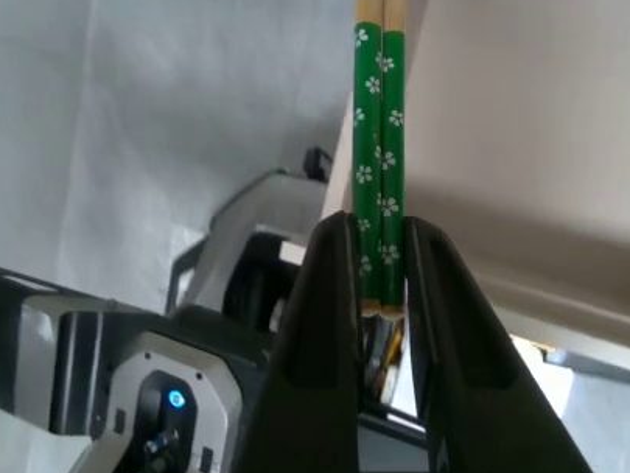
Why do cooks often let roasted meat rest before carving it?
Resting helps the meat hold on to its juices when it is cut.
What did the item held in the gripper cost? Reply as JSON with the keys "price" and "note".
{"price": null, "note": "The photo doesn't show what it cost, so I can't tell."}
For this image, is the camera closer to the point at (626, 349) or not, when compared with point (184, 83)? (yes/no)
yes
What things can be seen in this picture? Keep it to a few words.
Chopsticks, black gripper fingers, robot parts, pale tabletop, grey floor
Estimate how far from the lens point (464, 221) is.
Point (464, 221) sits about 60.8 centimeters away.
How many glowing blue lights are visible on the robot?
There is one glowing blue light.
